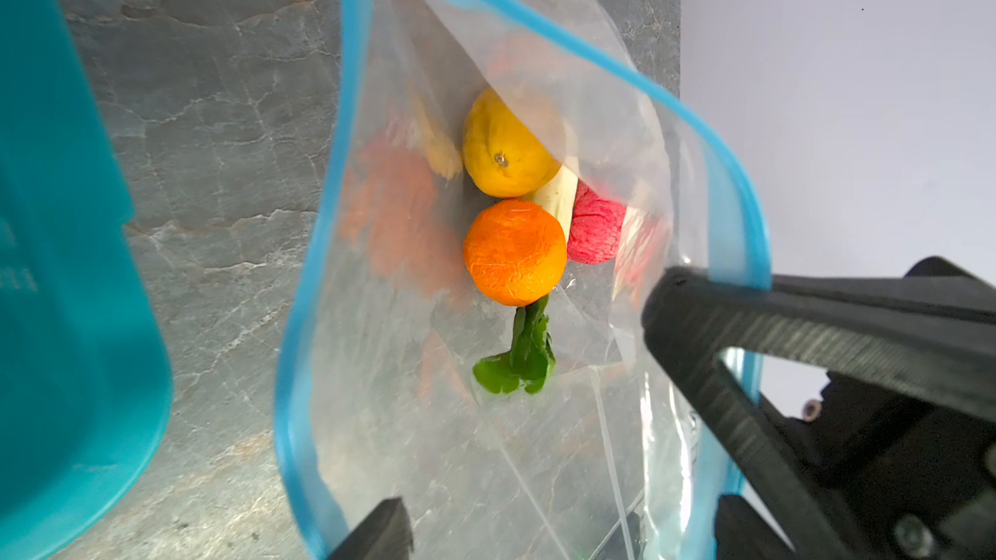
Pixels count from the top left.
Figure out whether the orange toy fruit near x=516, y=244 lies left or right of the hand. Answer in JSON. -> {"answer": "left"}
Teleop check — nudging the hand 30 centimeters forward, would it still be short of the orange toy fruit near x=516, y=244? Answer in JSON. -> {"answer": false}
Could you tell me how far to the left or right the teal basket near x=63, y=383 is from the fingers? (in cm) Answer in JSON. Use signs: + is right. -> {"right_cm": -10.6}
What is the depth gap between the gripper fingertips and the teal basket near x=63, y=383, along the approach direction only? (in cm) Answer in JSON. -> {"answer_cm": 1.2}
